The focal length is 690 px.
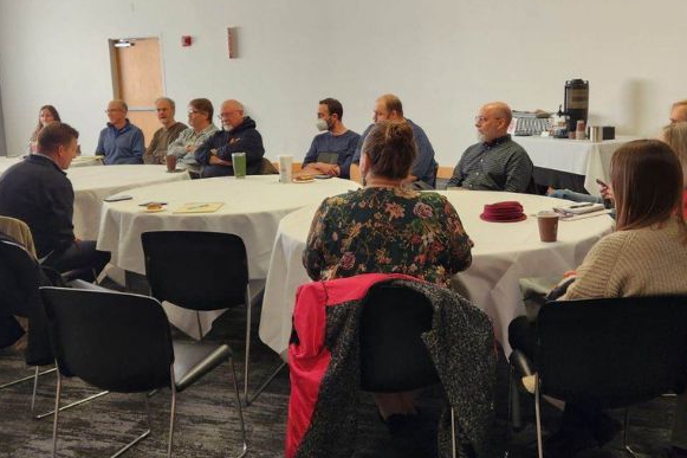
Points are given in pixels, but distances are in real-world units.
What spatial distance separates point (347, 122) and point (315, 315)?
6.78 meters

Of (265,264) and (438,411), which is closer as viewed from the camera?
(438,411)

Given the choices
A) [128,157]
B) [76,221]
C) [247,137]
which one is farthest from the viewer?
[128,157]

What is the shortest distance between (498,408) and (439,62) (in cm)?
557

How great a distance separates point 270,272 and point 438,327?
44.3 inches

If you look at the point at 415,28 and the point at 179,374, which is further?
the point at 415,28

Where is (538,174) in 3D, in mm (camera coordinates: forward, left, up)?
(6469, -1822, 512)

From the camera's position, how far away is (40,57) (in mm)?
9847

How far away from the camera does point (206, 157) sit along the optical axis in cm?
551

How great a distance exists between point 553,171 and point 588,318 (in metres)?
4.62

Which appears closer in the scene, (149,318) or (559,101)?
(149,318)

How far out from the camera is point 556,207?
10.3 feet

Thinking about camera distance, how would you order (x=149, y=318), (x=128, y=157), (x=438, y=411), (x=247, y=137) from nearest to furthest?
(x=149, y=318), (x=438, y=411), (x=247, y=137), (x=128, y=157)

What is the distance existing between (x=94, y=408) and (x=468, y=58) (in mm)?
5791

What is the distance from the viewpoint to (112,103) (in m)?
6.30

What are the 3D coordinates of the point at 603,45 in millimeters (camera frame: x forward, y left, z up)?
(6450, -2448, 1726)

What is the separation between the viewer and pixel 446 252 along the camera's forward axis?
2313 millimetres

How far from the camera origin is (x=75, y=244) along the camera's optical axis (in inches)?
151

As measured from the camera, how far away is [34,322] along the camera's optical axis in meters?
2.54

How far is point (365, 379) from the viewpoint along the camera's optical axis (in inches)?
82.6

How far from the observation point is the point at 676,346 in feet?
6.43

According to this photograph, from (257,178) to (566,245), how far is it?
7.82ft

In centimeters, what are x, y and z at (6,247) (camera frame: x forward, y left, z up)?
(278, 135, -7)
